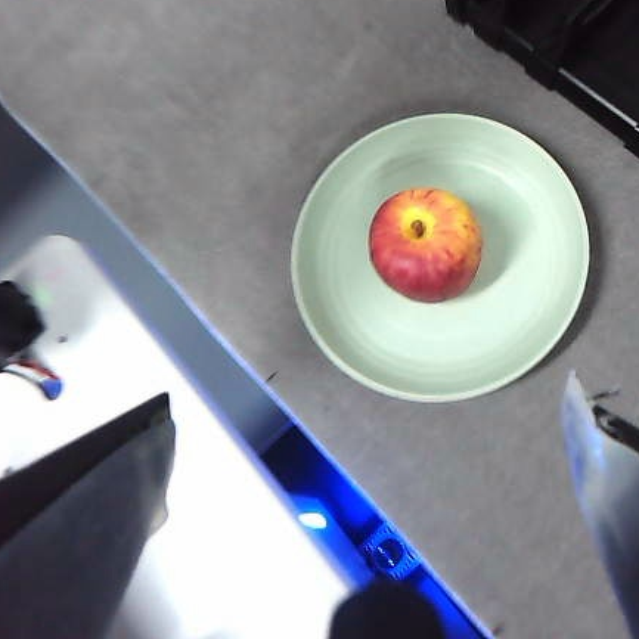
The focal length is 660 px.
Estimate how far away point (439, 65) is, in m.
0.50
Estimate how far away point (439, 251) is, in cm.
39.4
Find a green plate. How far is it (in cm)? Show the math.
Position in the image: (462, 347)
Endpoints: (292, 257), (588, 257)
Span in the image = 588 - 292 = 296 px
True span ≈ 19.5 cm
Distance from the camera = focal length * true span / span in the image = 660 * 19.5 / 296 = 43.5 cm
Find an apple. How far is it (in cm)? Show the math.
Position in the image: (424, 229)
Endpoints: (425, 188), (425, 301)
Span in the image = 301 - 188 = 113 px
True span ≈ 7.0 cm
Distance from the camera = focal length * true span / span in the image = 660 * 7.0 / 113 = 40.9 cm
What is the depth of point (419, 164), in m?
0.47
